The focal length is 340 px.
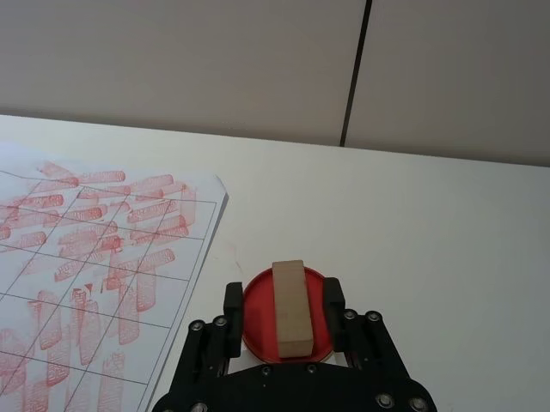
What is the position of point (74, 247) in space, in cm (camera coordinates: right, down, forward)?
(-14.5, 3.0, 24.0)

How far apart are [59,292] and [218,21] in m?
0.236

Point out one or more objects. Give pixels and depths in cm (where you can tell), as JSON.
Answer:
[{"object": "red dish", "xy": [258, 318], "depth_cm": 18.7}, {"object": "stamp", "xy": [290, 307]}]

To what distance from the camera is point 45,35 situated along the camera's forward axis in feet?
1.006

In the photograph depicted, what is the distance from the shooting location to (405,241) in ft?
0.820

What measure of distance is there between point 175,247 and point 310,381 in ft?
0.529

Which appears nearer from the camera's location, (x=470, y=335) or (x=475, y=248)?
(x=470, y=335)

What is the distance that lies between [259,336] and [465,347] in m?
0.127

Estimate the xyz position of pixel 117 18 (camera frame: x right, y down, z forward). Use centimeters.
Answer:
(-13.6, -16.0, 28.6)

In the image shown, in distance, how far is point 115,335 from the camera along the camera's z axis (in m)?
0.203

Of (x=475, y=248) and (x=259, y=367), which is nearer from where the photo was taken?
(x=259, y=367)

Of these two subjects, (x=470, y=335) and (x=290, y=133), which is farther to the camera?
(x=290, y=133)

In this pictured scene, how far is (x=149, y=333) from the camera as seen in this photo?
20.4 centimetres

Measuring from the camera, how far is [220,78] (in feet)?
1.012

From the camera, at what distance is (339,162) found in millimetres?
296

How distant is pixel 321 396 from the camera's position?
9.9 cm

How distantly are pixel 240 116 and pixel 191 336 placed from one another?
9.39 inches

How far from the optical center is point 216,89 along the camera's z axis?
31.7 centimetres
